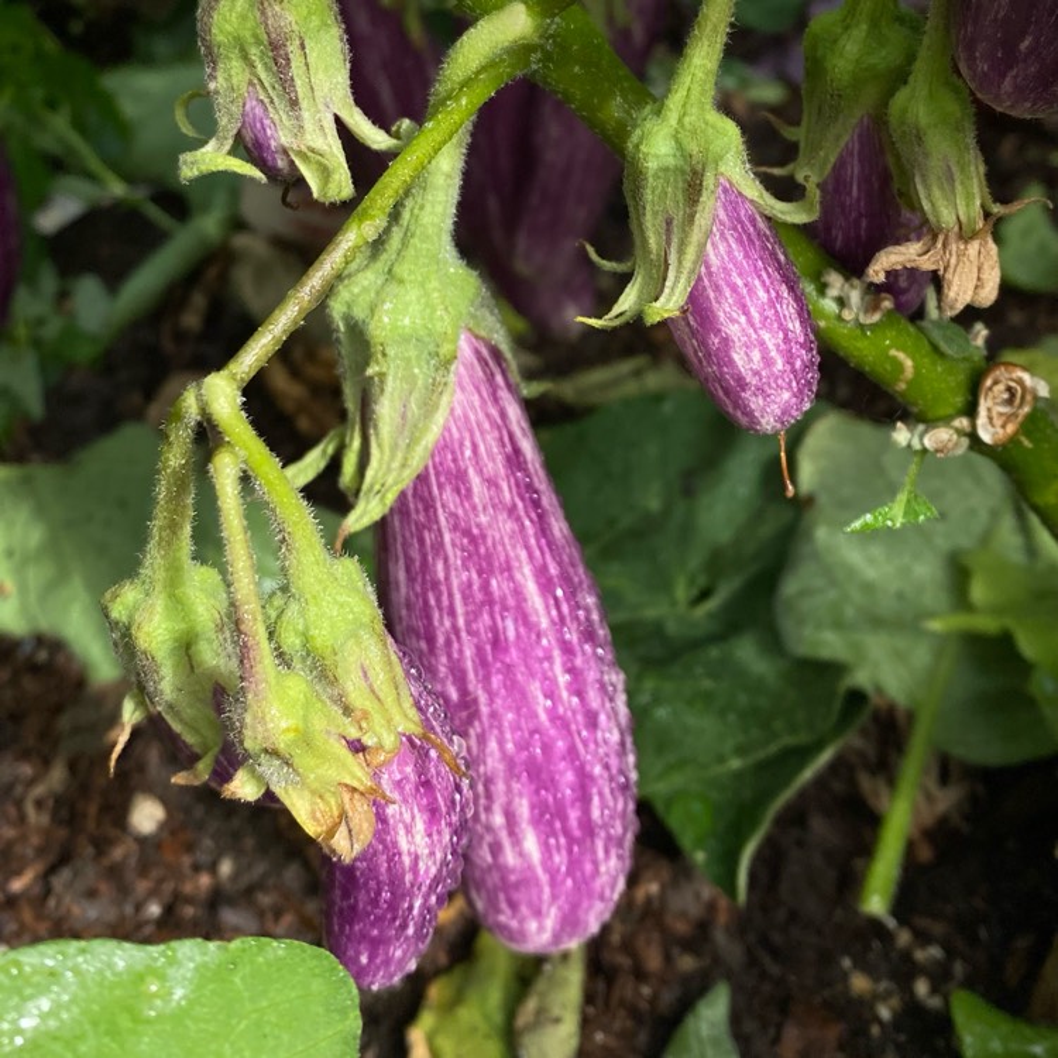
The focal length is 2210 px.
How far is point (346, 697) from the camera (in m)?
0.272
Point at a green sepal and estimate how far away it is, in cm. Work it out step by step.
Pixel: (401, 340)
Edges: (367, 524), (460, 134)
Apparent span = √((460 - 367)² + (524 - 134)²) = 401 px
Actual span ≈ 5.3 cm
Depth = focal length · actual span / apparent span = 2210 · 5.3 / 401 = 29.2 cm
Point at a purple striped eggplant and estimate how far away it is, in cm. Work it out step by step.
Pixel: (514, 666)
Edges: (463, 336), (573, 941)
Apparent span = √((573 - 463)² + (941 - 336)²) = 615 px
Actual span ≈ 9.1 cm
Depth = focal length · actual span / apparent span = 2210 · 9.1 / 615 = 32.7 cm
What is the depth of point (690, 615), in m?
0.423
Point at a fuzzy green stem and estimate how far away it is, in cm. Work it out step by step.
Pixel: (904, 792)
Edges: (871, 913), (950, 636)
Apparent span = √((950 - 871)² + (913 - 636)²) = 288 px
Actual span ≈ 5.2 cm
Depth = focal length · actual span / apparent span = 2210 · 5.2 / 288 = 39.9 cm
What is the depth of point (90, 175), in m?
0.556
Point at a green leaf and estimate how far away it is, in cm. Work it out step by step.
Pixel: (698, 617)
Edges: (643, 397), (741, 892)
Apparent span = √((741 - 643)² + (892 - 397)²) = 505 px
Actual span ≈ 9.7 cm
Depth = focal length · actual span / apparent span = 2210 · 9.7 / 505 = 42.4 cm
